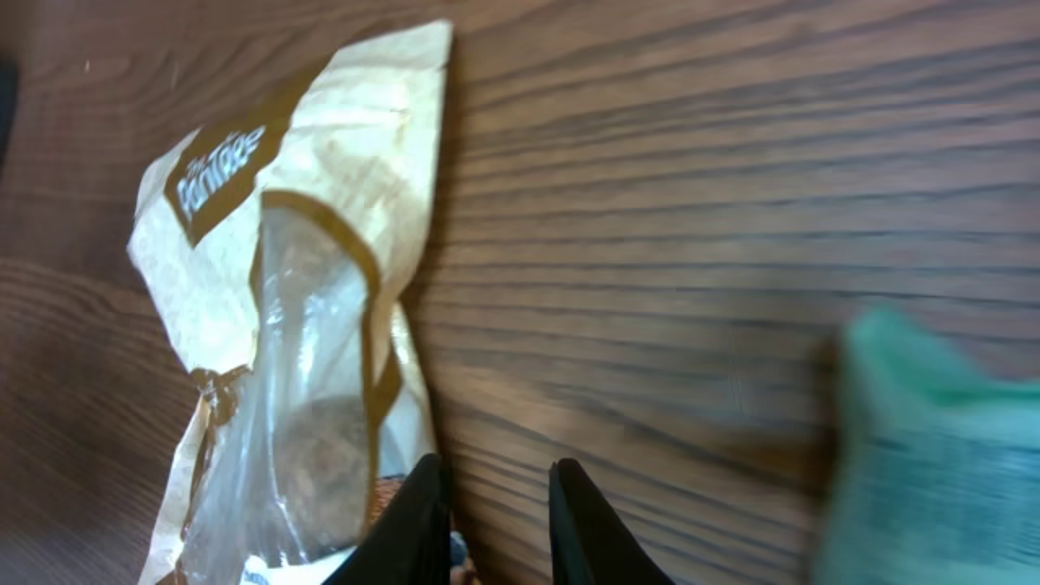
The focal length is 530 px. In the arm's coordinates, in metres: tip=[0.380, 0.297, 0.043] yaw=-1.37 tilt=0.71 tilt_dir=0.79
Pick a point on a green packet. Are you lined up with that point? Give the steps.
Green packet: at (933, 522)
Going straight down, the gripper lands at: (598, 445)
Offset right in the picture ≈ 0.066 m
Offset up in the picture ≈ -0.003 m
Picture right, in the arm's axes = (cos(yaw), sin(yaw)) = (cos(-1.37), sin(-1.37)) = (0.199, -0.980)
Picture up, in the arm's axes = (-sin(yaw), cos(yaw)) = (0.980, 0.199)
Move = offset right · picture right + offset up · picture up = 0.066 · (0.199, -0.980) + (-0.003) · (0.980, 0.199) = (0.010, -0.065) m
New position = tip + move = (0.380, 0.297) + (0.010, -0.065) = (0.390, 0.232) m
Length of the move = √(0.010² + (-0.065)²) = 0.066 m
Lined up (within 0.02 m)? 0.066 ≥ 0.02, so no
